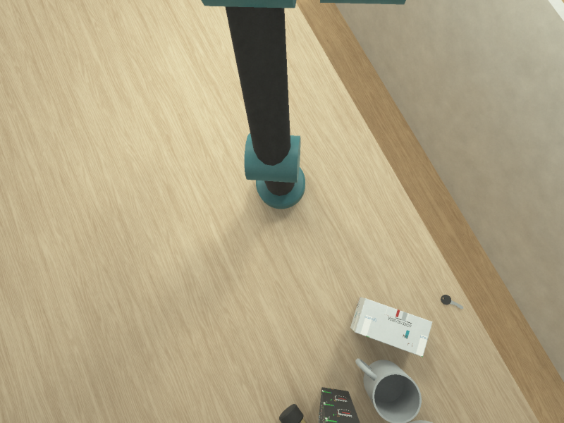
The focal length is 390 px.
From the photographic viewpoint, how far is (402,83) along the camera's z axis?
54.23 inches

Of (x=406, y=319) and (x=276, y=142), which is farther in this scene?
(x=406, y=319)

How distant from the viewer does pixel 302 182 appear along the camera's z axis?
79.6 cm

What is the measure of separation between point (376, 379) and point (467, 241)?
3.008ft

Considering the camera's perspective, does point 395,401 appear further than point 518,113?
No

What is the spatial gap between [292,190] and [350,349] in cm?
33.5

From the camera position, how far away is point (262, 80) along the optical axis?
44.9cm

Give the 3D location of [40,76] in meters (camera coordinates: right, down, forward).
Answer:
(-0.577, -0.323, 0.926)

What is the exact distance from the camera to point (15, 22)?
37.76 inches

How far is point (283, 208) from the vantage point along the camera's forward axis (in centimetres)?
81.4

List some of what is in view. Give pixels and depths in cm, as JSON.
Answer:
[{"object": "box", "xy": [391, 326], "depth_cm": 68.6}, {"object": "mug", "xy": [391, 390], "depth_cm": 73.9}, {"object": "key", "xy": [449, 301], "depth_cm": 76.3}]

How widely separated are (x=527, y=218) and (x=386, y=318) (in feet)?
2.083

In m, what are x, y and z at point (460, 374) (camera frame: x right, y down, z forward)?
(0.342, 0.311, 0.740)

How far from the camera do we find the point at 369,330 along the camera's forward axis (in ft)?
2.254

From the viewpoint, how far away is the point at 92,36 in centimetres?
93.6

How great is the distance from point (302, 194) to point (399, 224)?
0.211 meters

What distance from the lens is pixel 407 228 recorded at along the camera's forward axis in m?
0.798

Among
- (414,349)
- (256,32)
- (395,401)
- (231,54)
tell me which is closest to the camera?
(256,32)
